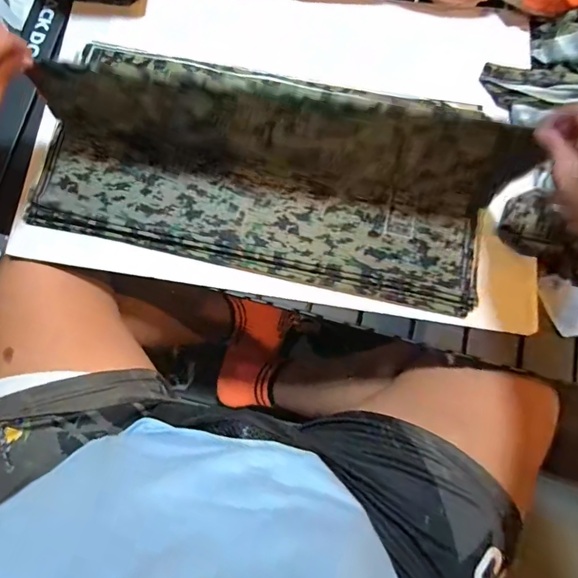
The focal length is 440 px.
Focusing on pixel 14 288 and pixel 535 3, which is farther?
pixel 535 3

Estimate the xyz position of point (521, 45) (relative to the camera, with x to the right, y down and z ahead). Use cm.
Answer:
(29.7, -32.6, 61.1)

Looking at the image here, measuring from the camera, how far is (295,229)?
0.529m

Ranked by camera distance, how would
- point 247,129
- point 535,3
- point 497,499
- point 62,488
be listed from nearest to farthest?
1. point 62,488
2. point 247,129
3. point 497,499
4. point 535,3

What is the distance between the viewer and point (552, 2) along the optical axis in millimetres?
585

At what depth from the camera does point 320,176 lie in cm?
51.9

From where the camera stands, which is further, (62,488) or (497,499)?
(497,499)

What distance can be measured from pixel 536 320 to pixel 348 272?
21.8cm

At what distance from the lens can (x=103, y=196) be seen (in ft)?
1.628

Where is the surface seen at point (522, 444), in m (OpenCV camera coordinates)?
(0.231, 0.153, 0.544)

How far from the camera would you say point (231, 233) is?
1.703 ft

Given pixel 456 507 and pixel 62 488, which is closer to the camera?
pixel 62 488

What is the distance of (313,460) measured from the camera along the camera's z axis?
407 millimetres

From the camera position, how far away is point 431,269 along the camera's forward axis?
1.805 feet

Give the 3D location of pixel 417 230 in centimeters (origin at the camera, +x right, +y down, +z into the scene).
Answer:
(14.3, -7.4, 55.2)

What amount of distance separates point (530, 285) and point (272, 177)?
0.319 meters

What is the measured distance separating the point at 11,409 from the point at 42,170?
28.0cm

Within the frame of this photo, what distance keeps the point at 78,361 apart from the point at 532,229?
0.540 m

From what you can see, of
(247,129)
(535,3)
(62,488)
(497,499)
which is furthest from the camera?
(535,3)

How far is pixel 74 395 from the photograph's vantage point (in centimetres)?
45.4

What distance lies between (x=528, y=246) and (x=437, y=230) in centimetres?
9.5

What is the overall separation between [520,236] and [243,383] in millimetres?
477

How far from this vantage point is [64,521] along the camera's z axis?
27.3 cm
